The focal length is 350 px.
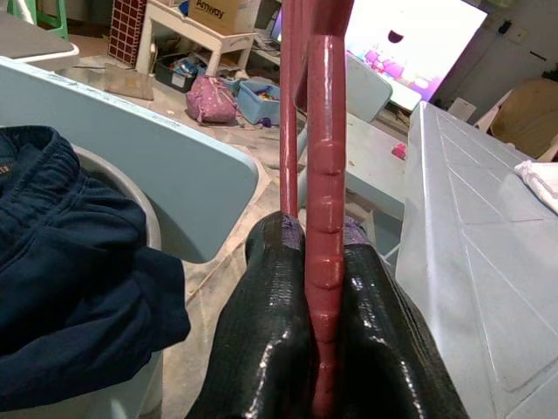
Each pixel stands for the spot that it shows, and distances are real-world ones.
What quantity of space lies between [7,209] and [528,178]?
0.611 metres

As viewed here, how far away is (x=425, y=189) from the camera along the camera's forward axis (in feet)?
1.154

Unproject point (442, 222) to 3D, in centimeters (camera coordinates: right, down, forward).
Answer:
(13.3, 1.2, 28.6)

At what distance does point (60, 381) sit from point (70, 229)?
107mm

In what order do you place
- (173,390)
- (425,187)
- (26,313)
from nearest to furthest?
1. (26,313)
2. (425,187)
3. (173,390)

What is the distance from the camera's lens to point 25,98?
1.326 feet

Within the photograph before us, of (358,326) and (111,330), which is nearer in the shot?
(358,326)

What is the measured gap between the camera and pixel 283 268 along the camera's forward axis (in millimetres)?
65

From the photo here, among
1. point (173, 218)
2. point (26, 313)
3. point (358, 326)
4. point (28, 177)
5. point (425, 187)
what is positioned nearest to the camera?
point (358, 326)

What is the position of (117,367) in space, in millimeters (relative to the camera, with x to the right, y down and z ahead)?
(-118, 115, 249)

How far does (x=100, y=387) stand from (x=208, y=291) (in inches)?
30.32

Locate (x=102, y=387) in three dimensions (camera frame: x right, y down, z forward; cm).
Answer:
(-12.6, 12.7, 24.6)

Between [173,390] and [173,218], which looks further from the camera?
[173,390]

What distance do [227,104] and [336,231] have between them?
5.751ft

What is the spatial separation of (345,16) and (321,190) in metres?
0.032

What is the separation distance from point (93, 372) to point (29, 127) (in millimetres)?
238

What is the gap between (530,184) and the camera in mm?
484

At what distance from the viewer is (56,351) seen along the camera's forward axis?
223mm

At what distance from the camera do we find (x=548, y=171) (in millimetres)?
506

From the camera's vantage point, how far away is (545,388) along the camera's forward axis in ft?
0.552

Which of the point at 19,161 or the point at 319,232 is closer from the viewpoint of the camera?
the point at 319,232

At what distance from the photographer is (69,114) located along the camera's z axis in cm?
41.1

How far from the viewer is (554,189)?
0.480 m
